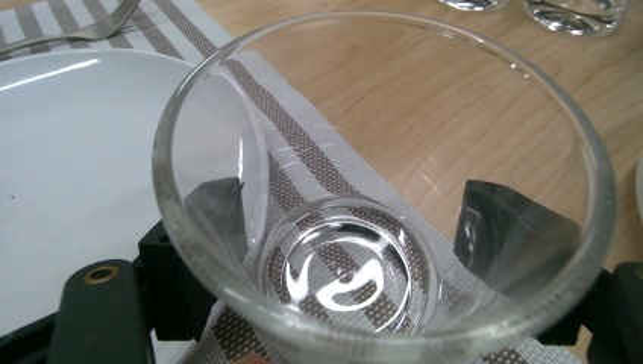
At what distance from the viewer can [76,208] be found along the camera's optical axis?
139 millimetres

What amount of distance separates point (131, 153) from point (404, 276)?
0.136 meters

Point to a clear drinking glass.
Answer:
(364, 279)

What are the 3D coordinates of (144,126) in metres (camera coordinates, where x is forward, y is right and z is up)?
(0.167, -0.090, 0.028)

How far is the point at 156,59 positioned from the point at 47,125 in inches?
2.52

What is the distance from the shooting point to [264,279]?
10.6 cm

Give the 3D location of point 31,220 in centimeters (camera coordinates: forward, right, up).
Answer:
(13.6, -12.0, -1.6)

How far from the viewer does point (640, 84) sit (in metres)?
0.198

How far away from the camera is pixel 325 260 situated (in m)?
0.119

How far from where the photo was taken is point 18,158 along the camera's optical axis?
0.154 meters

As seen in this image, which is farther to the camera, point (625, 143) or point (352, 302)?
point (625, 143)

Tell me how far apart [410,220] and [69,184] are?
0.498 ft

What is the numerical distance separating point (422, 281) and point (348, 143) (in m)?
0.082

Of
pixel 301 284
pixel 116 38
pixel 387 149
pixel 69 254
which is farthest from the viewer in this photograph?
pixel 116 38

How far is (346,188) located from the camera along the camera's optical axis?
15.1 centimetres

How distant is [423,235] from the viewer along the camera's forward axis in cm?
12.6

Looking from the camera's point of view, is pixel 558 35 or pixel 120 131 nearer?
pixel 120 131

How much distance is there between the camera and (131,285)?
6.0 cm
